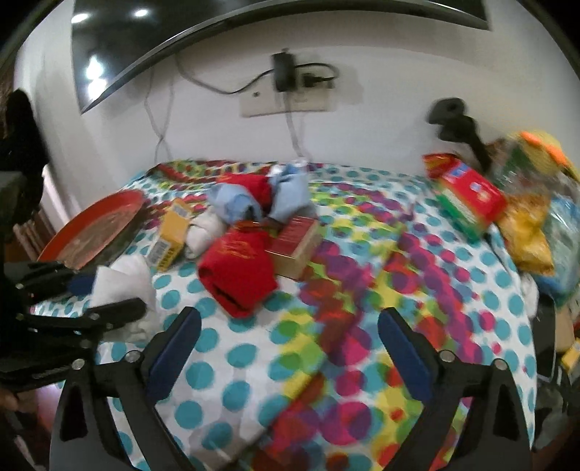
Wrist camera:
> Can you tell if the point at 117,264 is more than 3.1 inches away from the camera?
yep
> Find the depth of the point at 351,145.
around 14.9 inches
> Tell me the distance from the viewpoint to the point at 420,208.
around 11.0 inches
